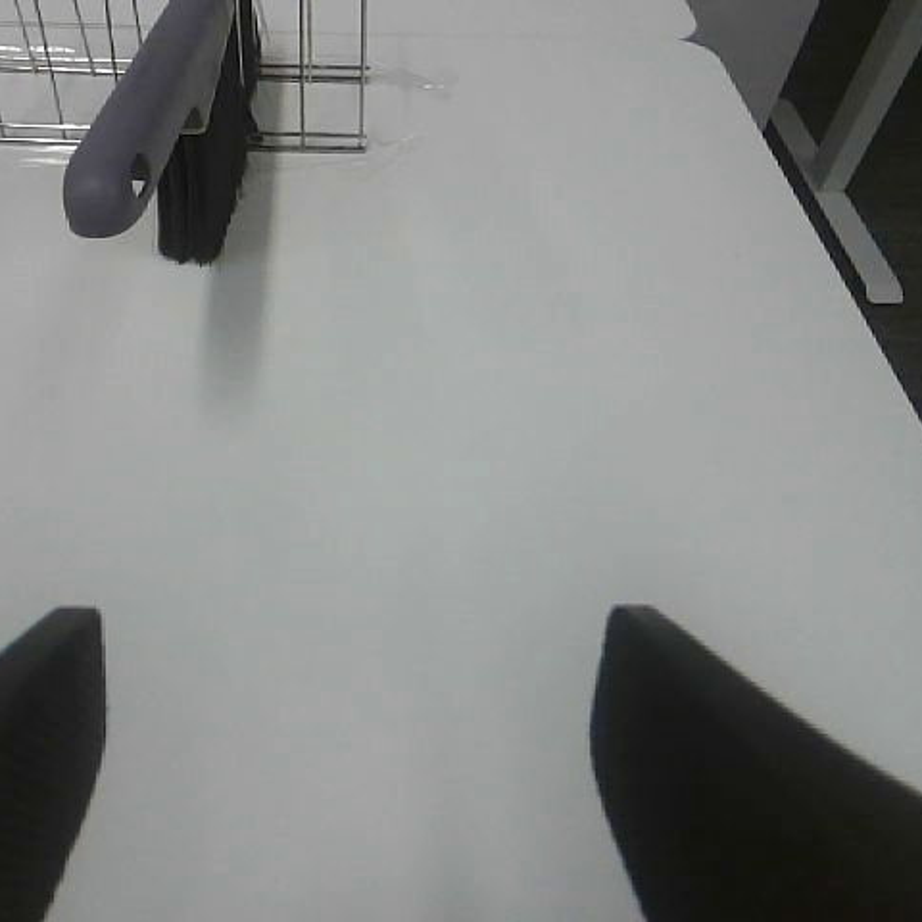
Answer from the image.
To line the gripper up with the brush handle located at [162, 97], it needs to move 70 mm left.
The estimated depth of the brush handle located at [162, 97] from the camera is 391 mm.
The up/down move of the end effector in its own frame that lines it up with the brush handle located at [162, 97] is 58 mm up.
